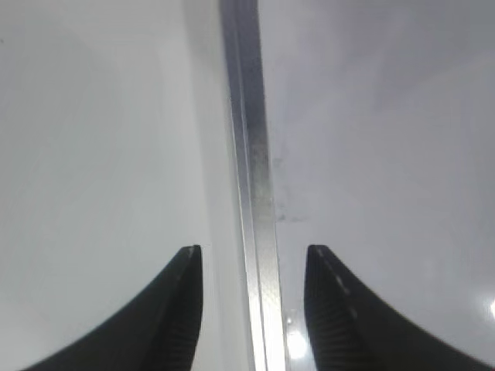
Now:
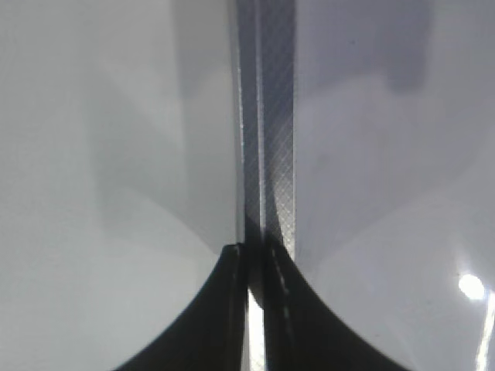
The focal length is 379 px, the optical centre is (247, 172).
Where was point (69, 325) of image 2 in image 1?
[110, 208]
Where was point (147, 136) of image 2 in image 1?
[163, 66]
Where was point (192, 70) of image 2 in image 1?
[192, 20]
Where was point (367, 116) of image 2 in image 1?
[311, 46]
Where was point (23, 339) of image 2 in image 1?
[77, 219]
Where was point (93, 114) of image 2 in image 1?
[128, 51]
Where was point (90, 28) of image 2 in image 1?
out of view
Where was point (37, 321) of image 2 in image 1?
[88, 204]
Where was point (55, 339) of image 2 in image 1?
[100, 220]
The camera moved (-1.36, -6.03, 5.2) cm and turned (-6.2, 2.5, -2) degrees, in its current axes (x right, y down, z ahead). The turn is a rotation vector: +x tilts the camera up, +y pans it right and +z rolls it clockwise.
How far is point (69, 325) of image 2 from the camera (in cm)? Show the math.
In image 1: (110, 208)
Lens distortion: small
With the camera's turn undone = (110, 208) rotated by (6.2, -2.5, 2) degrees = (91, 162)
Disparity in y = 162 - 325 = -163 px
Pixels from centre = 162 - 172 = -10 px
Depth = (focal length × move down - pixels from centre × move ahead) / disparity = (379 × (-6.03) - (-10) × 5.2) / (-163) = (-2285.37 - (-52)) / (-163) = -2233.37 / (-163) = 13.7 cm
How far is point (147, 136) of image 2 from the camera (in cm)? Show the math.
In image 1: (163, 66)
Lens distortion: small
With the camera's turn undone = (163, 66) rotated by (6.2, -2.5, 2) degrees = (147, 15)
Disparity in y = 15 - 136 = -121 px
Pixels from centre = 15 - 172 = -157 px
Depth = (focal length × move down - pixels from centre × move ahead) / disparity = (379 × (-6.03) - (-157) × 5.2) / (-121) = (-2285.37 - (-816.4)) / (-121) = -1468.97 / (-121) = 12.1 cm
